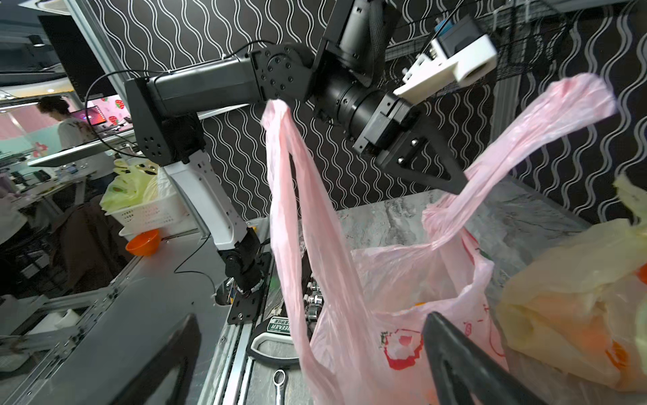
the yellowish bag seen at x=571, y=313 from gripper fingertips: 15.5 inches
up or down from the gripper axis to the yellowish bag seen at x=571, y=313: down
